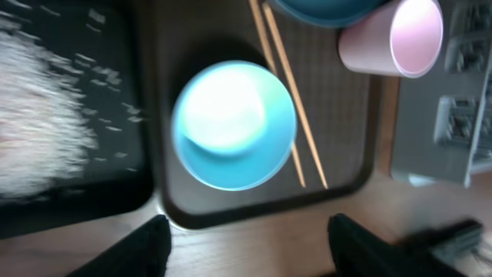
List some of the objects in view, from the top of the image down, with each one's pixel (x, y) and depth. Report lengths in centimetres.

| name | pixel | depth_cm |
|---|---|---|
| wooden chopstick | [260, 25] | 26.8 |
| pink cup | [403, 38] | 27.0 |
| dark brown tray | [341, 105] | 33.4 |
| light blue bowl | [249, 168] | 26.9 |
| black tray | [118, 178] | 24.6 |

